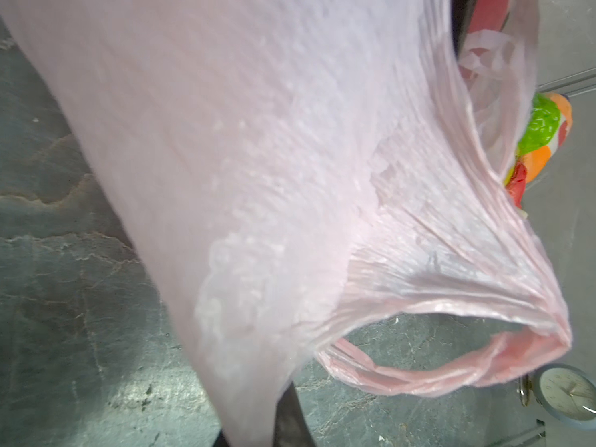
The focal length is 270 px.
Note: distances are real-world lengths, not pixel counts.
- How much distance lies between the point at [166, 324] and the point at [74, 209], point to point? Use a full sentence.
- The Euclidean distance from the point at [166, 324] to the point at [74, 209] measures 6.5 centimeters.
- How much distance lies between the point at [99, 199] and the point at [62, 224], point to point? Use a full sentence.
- The Euclidean distance from the point at [99, 199] to the point at [62, 224] measures 1.7 centimeters.
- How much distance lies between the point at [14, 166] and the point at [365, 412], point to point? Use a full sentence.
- The Euclidean distance from the point at [14, 166] to the point at [365, 412] measures 27.1 centimeters.
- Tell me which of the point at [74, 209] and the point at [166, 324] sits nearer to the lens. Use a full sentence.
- Of the point at [74, 209] and the point at [166, 324], the one in front from the camera's view is the point at [74, 209].
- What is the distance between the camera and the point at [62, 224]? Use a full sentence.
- The estimated depth of the point at [62, 224] from the camera is 10.2 centimeters.
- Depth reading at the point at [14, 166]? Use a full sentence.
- Relative to the camera, the point at [14, 166] sits at a depth of 9.2 centimeters.
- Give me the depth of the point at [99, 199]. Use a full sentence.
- The picture puts the point at [99, 199] at a depth of 11.1 centimeters.
